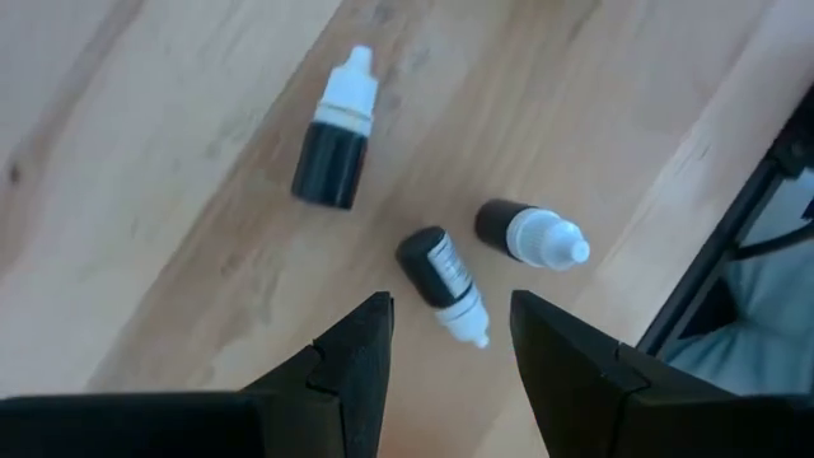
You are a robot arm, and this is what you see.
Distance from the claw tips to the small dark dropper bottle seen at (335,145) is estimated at 5.6cm.
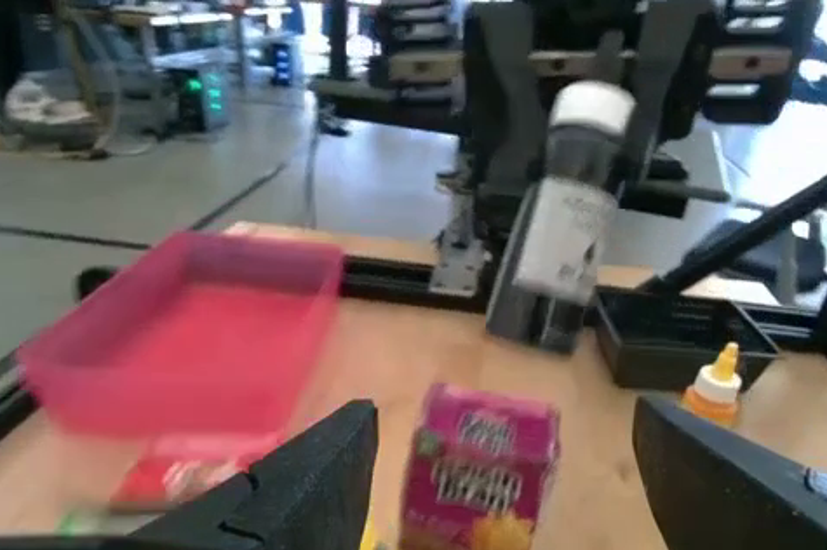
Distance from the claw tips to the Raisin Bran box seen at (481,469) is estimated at 18.5cm.
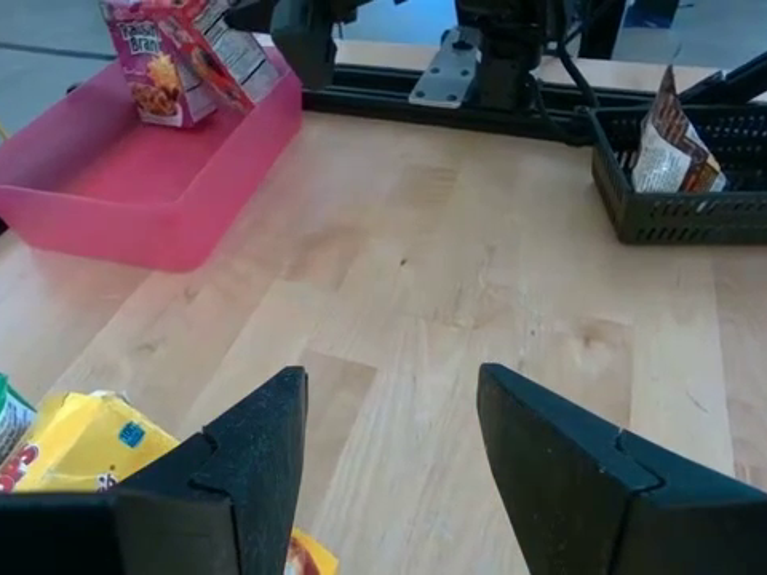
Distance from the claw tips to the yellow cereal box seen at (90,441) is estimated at 11.0cm.
